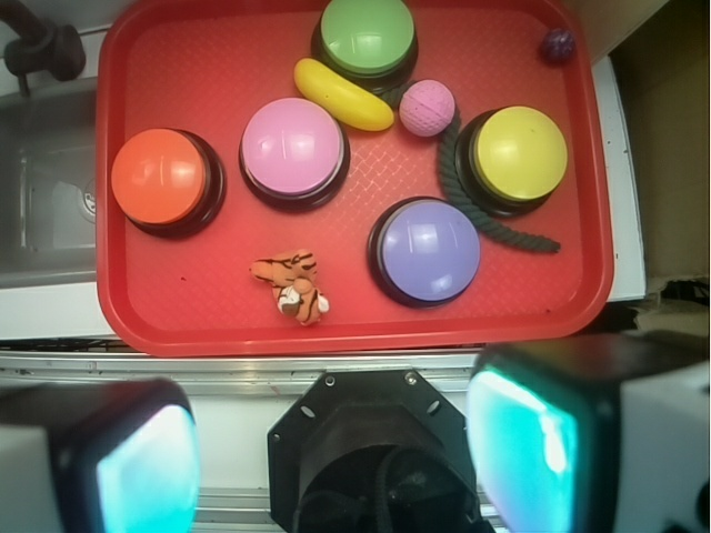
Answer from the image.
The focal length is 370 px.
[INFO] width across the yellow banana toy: 3 centimetres
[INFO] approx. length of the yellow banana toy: 9 centimetres
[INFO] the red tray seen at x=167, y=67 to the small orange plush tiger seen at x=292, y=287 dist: 22 centimetres
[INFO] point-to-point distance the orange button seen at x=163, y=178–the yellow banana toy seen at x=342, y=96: 15 centimetres
